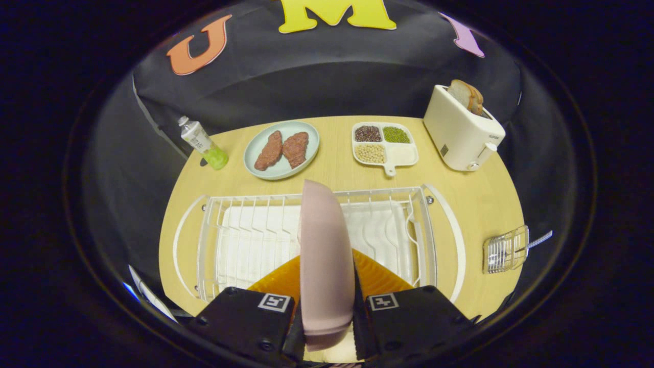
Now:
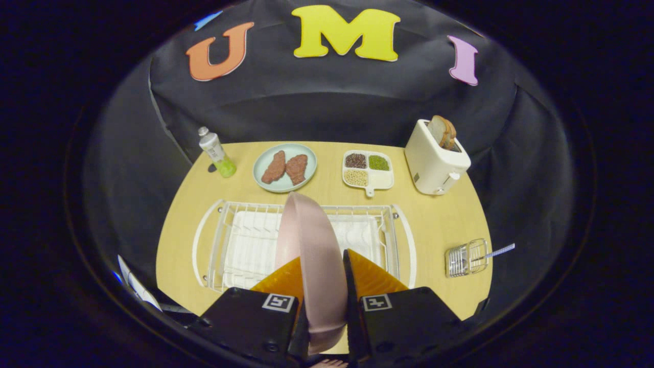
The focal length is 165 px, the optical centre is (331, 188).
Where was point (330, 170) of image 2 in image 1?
[337, 147]
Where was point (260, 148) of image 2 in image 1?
[253, 132]
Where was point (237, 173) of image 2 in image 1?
[229, 162]
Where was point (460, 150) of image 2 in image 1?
[490, 117]
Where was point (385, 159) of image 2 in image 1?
[403, 131]
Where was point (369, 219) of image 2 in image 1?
[393, 206]
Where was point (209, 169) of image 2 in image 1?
[201, 163]
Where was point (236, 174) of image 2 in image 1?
[228, 164]
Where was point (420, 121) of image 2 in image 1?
[438, 87]
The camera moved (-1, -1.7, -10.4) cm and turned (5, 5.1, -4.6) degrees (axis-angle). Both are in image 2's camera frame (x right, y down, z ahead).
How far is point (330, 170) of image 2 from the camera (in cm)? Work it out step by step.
Same point in image 1: (337, 147)
Lens distortion: too large to triangulate
Depth by eye ≈ 52.0 cm
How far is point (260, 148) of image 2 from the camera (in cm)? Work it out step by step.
Same point in image 1: (253, 132)
Lens distortion: too large to triangulate
Depth by eye ≈ 58.1 cm
